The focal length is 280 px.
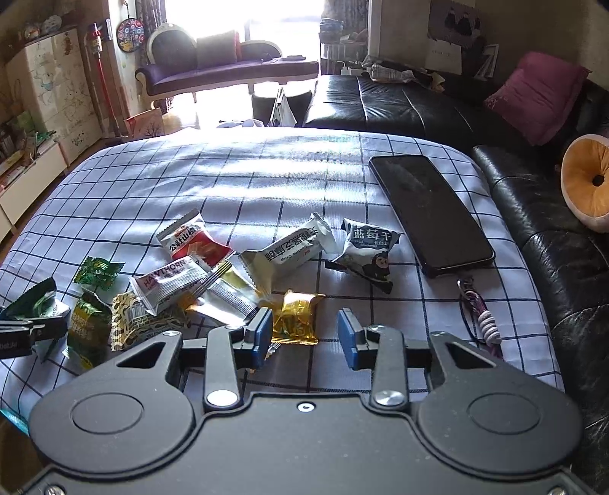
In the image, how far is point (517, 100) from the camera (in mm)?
1104

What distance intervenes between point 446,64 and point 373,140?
6.356ft

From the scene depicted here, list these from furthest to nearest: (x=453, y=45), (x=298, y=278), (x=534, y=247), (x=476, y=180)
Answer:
(x=453, y=45), (x=534, y=247), (x=476, y=180), (x=298, y=278)

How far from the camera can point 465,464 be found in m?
0.032

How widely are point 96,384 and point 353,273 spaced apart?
7.33 inches

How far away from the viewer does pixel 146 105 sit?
2121 mm

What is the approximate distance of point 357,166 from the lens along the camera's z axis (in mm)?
314

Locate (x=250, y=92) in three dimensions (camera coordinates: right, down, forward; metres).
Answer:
(-0.586, -1.612, 2.572)

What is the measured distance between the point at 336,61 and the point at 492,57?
1258mm

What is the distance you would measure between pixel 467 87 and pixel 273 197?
191.3 cm

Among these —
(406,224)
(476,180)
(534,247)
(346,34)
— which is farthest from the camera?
(346,34)

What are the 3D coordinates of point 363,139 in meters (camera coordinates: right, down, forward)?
(0.075, -0.147, 0.356)

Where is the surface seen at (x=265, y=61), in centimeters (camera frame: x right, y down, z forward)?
(-36.5, -162.4, 206.5)

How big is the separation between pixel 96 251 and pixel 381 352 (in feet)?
0.962

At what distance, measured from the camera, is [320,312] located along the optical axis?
0.198 meters

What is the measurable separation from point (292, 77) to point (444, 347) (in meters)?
2.540

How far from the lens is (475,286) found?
0.204 meters

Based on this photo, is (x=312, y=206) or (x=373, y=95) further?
(x=373, y=95)

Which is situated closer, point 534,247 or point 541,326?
point 541,326

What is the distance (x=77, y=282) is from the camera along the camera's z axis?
202mm

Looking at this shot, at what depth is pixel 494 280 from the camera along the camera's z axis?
20.8 centimetres

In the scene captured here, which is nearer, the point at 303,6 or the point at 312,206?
the point at 312,206

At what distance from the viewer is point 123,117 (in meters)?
1.971
